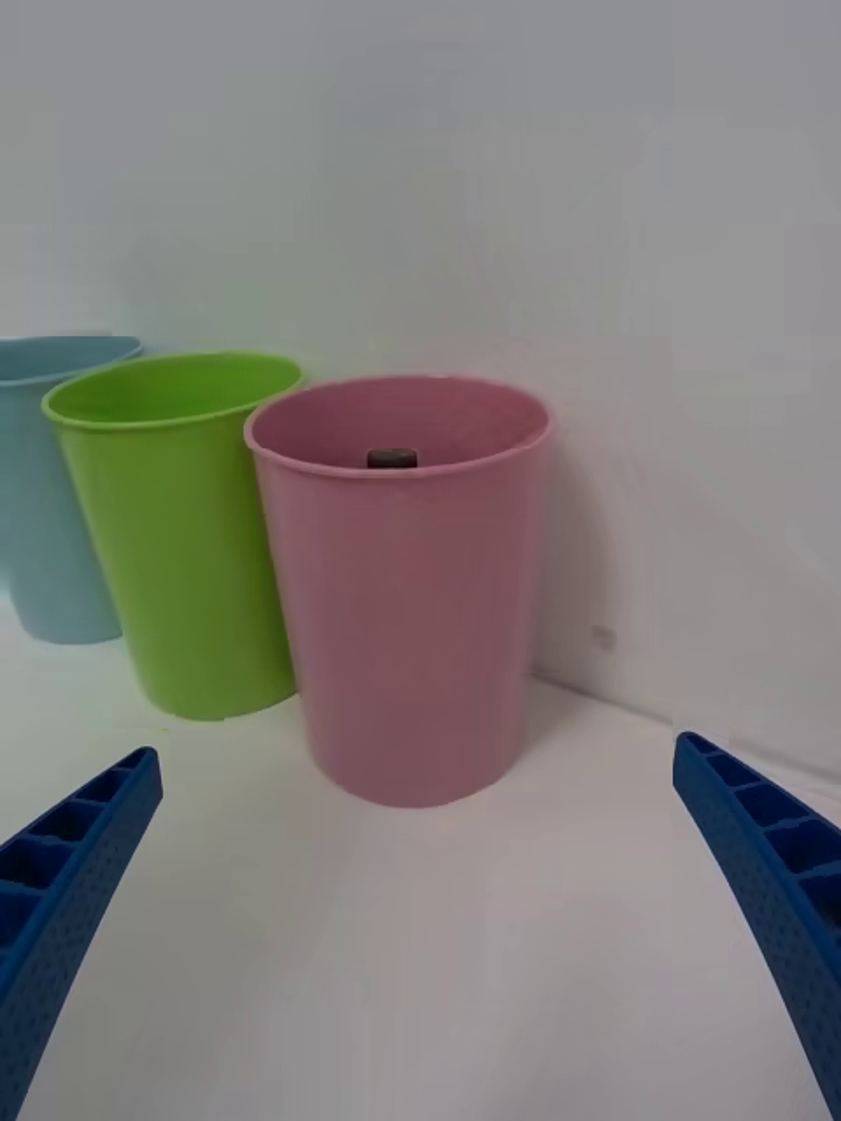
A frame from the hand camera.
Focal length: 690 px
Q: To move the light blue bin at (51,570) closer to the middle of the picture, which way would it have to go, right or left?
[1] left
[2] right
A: 2
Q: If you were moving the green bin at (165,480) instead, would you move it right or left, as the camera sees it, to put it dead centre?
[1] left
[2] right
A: 2
